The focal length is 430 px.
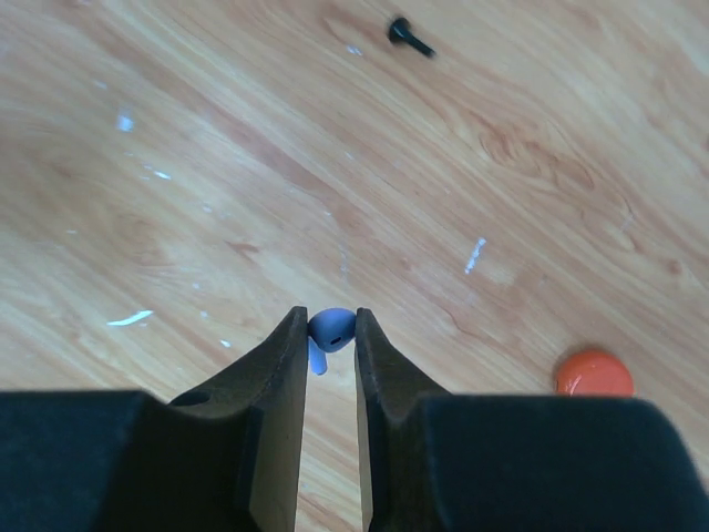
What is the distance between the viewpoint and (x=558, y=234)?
290mm

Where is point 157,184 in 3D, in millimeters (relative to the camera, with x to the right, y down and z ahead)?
(-132, -54, 294)

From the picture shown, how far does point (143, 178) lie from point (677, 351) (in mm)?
392

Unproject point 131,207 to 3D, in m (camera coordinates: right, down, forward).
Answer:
(-0.153, -0.038, 0.297)

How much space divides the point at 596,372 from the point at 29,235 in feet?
1.326

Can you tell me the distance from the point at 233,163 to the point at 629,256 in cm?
27.6

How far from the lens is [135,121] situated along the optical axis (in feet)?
0.942

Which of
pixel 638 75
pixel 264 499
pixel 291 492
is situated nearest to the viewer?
pixel 264 499

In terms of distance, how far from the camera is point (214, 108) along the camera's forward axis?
0.284m

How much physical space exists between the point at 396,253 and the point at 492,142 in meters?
0.096

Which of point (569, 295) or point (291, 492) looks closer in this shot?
point (291, 492)

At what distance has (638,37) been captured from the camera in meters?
0.268

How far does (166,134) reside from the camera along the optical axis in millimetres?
288

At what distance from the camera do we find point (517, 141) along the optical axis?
0.281m

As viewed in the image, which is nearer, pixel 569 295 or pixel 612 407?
pixel 612 407

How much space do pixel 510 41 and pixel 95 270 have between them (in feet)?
1.052

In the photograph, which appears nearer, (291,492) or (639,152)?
(291,492)

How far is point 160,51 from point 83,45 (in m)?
0.051

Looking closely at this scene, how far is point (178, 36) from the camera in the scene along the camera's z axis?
277 mm

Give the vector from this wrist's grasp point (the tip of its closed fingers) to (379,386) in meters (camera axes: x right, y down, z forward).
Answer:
(0.012, 0.004, -0.067)

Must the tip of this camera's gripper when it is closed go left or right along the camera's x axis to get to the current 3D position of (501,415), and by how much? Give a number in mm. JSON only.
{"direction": "right", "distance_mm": 18}

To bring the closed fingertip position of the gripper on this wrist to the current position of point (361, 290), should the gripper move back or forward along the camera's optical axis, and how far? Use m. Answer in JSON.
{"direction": "forward", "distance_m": 0.152}

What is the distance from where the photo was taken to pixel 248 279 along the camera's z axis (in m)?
0.303

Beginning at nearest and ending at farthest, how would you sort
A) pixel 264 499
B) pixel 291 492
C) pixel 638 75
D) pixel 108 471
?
pixel 108 471, pixel 264 499, pixel 291 492, pixel 638 75

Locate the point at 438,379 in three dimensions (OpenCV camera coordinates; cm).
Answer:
(6.3, 8.4, 31.0)

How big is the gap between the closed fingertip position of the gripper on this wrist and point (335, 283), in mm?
152

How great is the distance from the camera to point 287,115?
0.929 ft
